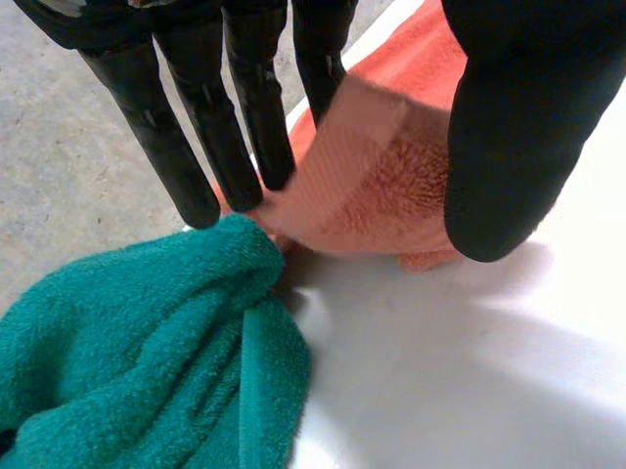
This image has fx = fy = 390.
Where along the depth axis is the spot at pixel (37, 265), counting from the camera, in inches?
It's roughly 21.4 inches from the lens.
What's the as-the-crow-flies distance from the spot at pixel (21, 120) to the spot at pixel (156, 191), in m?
Around 0.196 metres.
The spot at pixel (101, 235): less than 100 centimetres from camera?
yes
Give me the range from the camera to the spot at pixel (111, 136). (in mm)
That's 577 millimetres.
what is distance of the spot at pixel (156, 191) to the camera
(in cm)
61.6 centimetres, roughly.
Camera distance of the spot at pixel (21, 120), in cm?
Roughly 51.9 centimetres from the viewpoint.
